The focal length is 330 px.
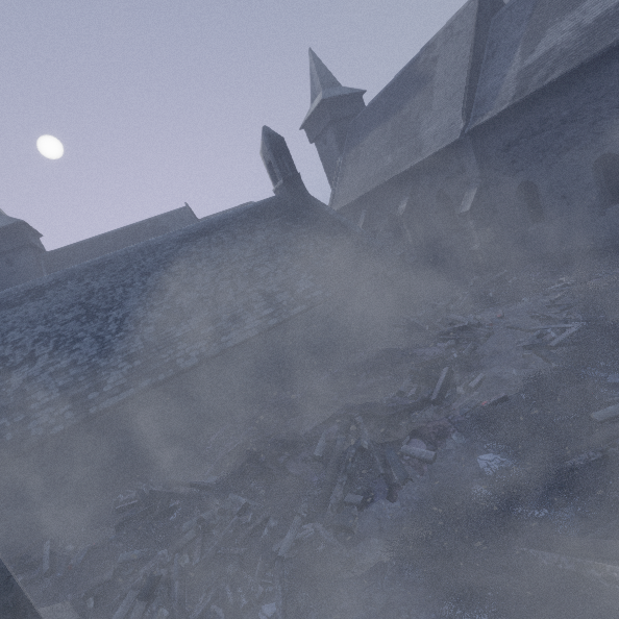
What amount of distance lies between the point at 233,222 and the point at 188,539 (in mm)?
16113

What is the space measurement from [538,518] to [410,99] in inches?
876

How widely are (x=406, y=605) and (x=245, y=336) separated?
10.5 metres

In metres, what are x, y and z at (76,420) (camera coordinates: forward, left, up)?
(11.30, 8.10, -3.86)

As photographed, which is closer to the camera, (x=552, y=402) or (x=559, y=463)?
(x=559, y=463)

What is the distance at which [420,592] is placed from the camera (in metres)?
4.73

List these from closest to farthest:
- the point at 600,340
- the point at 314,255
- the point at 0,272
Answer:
the point at 600,340 < the point at 314,255 < the point at 0,272

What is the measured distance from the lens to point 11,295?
51.3ft

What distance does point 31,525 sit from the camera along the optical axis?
1080cm

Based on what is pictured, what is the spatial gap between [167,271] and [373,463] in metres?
13.6

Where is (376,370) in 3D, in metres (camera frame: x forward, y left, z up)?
(11.40, -2.29, -2.09)

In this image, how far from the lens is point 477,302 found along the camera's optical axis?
14.7 metres

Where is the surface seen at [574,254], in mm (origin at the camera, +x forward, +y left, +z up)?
(14547, -11283, 2313)

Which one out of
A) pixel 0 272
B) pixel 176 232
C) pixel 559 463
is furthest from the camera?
pixel 0 272

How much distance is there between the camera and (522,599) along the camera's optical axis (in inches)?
155

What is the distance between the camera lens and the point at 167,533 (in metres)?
7.95

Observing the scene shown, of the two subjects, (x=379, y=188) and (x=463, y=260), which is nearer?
(x=463, y=260)

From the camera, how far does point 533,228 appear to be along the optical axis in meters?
15.5

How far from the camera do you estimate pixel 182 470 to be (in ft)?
35.0

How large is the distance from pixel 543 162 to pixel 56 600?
69.0 feet

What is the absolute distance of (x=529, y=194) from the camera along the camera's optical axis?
15.2m

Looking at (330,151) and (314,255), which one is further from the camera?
(330,151)

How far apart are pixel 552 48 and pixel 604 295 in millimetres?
9657
